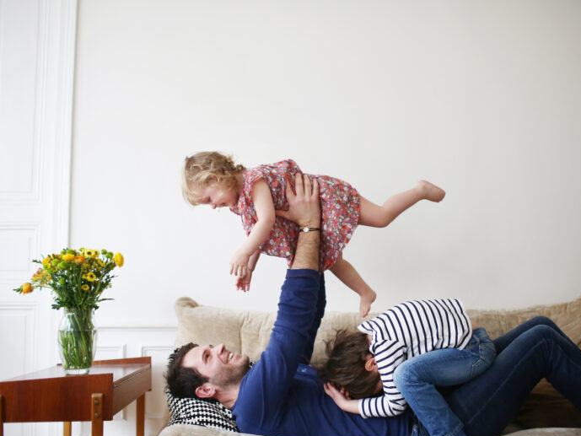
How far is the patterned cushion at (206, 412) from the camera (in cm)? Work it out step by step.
Opposite edges: (167, 406), (232, 412)
Actual size: about 20.7 cm
Size in pixels = sqrt((232 - 167)^2 + (412 - 406)^2) = 65 px
Focal length: about 480 px
Depth = focal length * actual size / size in pixels = 480 * 20.7 / 65 = 152.9 cm
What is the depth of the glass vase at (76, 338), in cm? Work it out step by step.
Opposite edges: (76, 309), (76, 374)
Actual size: about 24.0 cm
Size in pixels = 374 - 309 = 65 px
Depth = focal length * actual size / size in pixels = 480 * 24.0 / 65 = 177.2 cm
